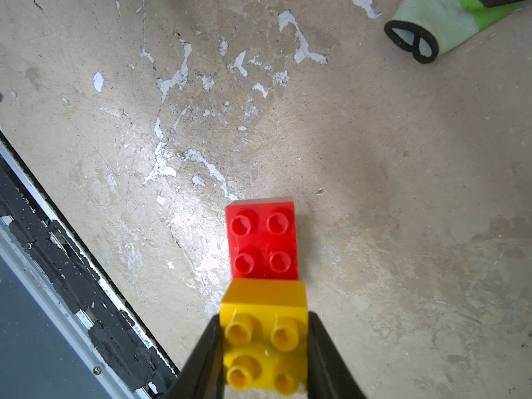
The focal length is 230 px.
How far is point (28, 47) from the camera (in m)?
0.24
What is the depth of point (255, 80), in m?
0.22
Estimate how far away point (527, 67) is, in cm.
20.1
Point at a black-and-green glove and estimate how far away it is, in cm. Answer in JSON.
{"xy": [430, 25], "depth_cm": 18.2}
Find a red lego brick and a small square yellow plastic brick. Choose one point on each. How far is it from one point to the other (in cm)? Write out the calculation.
Red lego brick: at (261, 220), depth ~ 10.2 cm
Small square yellow plastic brick: at (264, 306), depth ~ 8.0 cm
Gap in the image plane ~ 2.7 cm
Depth gap = 10.2 - 8.0 = 2.2 cm
Straight-line distance = sqrt(gap in the image plane**2 + depth gap**2) = sqrt(2.7**2 + 2.2**2) = 3.5 cm
